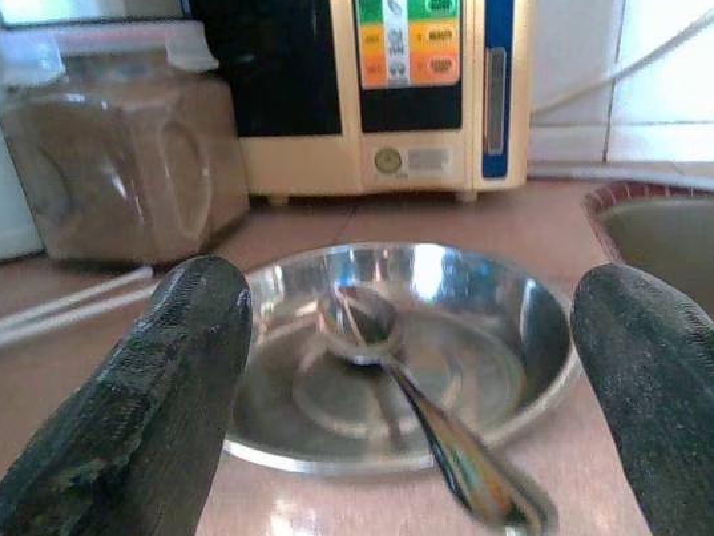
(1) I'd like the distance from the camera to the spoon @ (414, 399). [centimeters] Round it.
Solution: 17 centimeters.
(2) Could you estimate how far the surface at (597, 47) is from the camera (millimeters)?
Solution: Roughly 478 millimeters from the viewpoint.
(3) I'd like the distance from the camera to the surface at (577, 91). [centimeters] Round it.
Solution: It's about 49 centimeters away.
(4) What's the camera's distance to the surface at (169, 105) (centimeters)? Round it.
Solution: 31 centimeters or so.
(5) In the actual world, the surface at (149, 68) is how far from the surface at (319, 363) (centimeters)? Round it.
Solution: roughly 20 centimeters
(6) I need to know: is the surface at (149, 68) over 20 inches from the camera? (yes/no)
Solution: no
